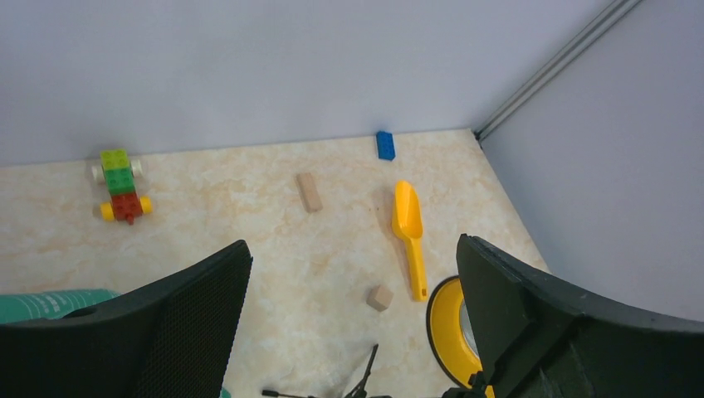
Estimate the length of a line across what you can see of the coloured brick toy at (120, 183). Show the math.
Physical span: about 10.9 cm
Edge pixels: (113, 150), (129, 224)
Span in pixels = sqrt((129 - 113)^2 + (224 - 150)^2) = 76 px
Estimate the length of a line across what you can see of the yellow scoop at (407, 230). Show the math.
Physical span: about 22.0 cm
Edge pixels: (403, 181), (413, 297)
Span in pixels = sqrt((413 - 403)^2 + (297 - 181)^2) = 116 px
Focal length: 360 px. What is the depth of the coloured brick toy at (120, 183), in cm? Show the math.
Depth = focal length * physical span / span in pixels = 360 * 10.9 / 76 = 51.6 cm
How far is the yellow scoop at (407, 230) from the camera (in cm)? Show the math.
Depth = focal length * physical span / span in pixels = 360 * 22.0 / 116 = 68.3 cm
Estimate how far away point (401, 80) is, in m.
0.67
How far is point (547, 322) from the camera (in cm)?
8.2
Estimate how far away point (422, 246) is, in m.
0.72
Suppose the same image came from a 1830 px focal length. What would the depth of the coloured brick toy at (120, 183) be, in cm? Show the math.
Depth = focal length * physical span / span in pixels = 1830 * 10.9 / 76 = 262.5 cm
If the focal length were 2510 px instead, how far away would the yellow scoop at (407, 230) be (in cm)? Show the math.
Depth = focal length * physical span / span in pixels = 2510 * 22.0 / 116 = 476.0 cm
